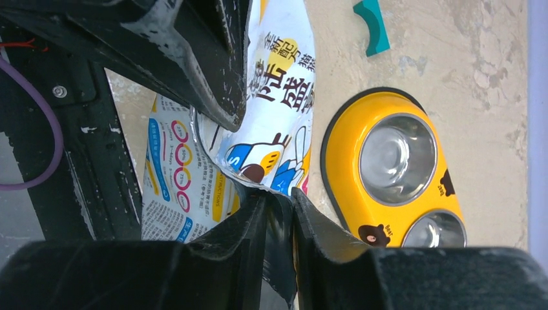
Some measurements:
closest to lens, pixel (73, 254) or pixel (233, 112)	pixel (73, 254)
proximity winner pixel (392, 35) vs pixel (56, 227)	pixel (56, 227)
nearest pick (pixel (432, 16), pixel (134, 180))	pixel (134, 180)
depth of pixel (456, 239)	47.5 centimetres
